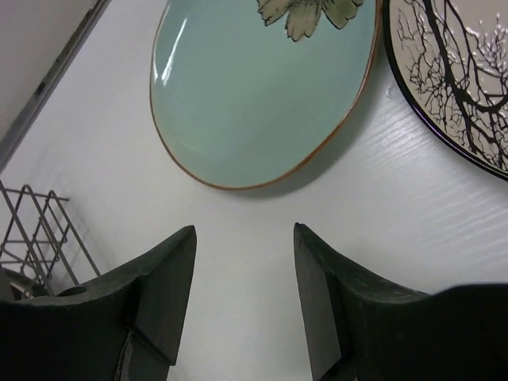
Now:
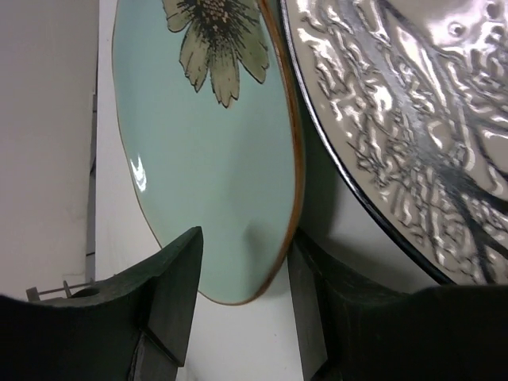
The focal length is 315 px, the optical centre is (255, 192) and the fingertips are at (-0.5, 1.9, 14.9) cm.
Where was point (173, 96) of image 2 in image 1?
[238, 23]
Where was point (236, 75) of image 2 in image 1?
[315, 20]
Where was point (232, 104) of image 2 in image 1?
[302, 40]
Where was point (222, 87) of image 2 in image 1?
[297, 26]
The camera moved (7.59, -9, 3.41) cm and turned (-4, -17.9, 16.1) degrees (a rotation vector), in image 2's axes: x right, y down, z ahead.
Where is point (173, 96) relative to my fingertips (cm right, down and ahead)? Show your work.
In image 1: (238, 23)
Lens distortion: small
Without the rotation = (238, 23) rotated by (4, 17.9, -16.1) degrees = (285, -10)
Disparity in x = 285 - 173 = 112 px
Pixels from centre = 285 - 255 = 30 px
Depth = (focal length * move right - pixels from centre * move ahead) / disparity = (315 * 7.59 - 30 * 3.41) / 112 = (2390.85 - 102.3) / 112 = 2288.55 / 112 = 20.4 cm
Right of the camera = (x - centre x) * depth / focal length = (173 - 255) * 20.4 / 315 = -5.3 cm
Down from the camera = (y - centre y) * depth / focal length = (96 - 192) * 20.4 / 315 = -6.2 cm
Offset = (right, down, depth) - fingertips = (-5.3, -6.2, 20.4) - (-0.5, 1.9, 14.9) = (-4.8, -8.1, 5.5) cm
Between the fingers? no
